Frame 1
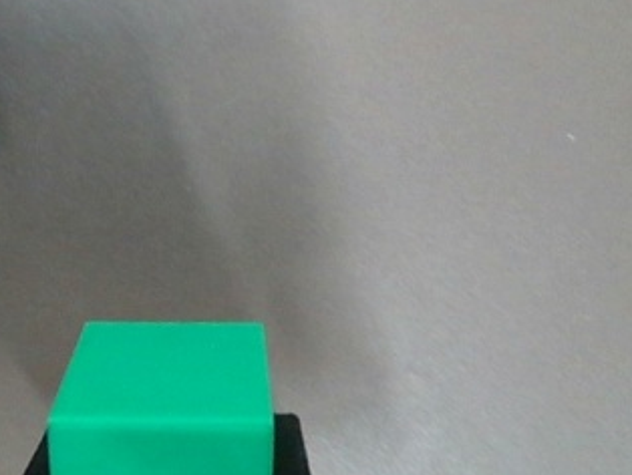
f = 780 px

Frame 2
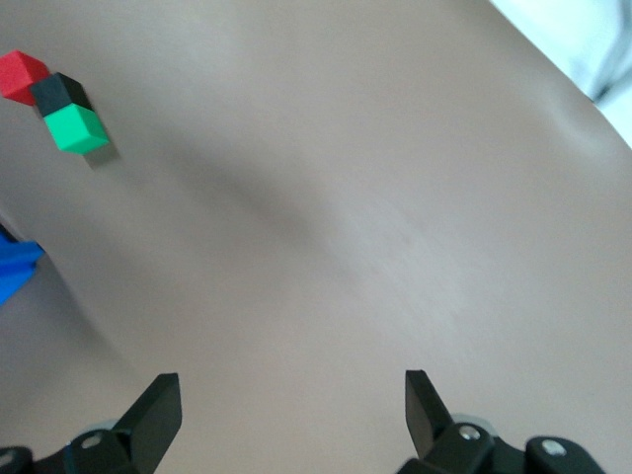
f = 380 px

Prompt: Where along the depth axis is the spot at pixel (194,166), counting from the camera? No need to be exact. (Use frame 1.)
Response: 19 cm from the camera.

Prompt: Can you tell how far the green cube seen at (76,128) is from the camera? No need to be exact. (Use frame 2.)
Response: Around 37 cm.

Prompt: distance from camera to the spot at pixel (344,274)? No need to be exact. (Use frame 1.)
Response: It's about 19 cm away.

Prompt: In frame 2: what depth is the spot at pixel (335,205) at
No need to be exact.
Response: The depth is 41 cm.

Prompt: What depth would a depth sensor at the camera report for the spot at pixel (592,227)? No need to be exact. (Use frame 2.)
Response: It's about 40 cm away.

